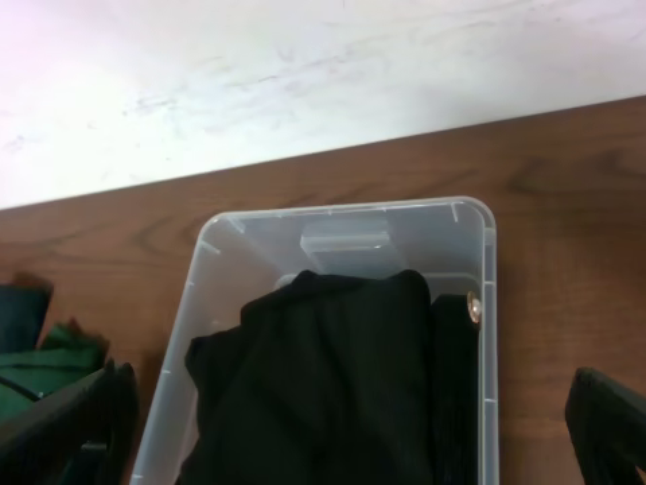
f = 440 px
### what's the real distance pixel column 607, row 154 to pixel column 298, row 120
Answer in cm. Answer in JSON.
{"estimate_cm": 35}

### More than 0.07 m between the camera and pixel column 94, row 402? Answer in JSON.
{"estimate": true}

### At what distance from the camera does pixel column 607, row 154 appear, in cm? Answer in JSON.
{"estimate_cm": 44}

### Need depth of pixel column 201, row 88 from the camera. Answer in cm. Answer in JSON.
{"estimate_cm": 52}

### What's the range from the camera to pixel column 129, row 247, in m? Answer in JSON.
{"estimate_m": 0.67}

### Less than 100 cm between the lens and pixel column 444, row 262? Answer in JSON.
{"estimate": true}

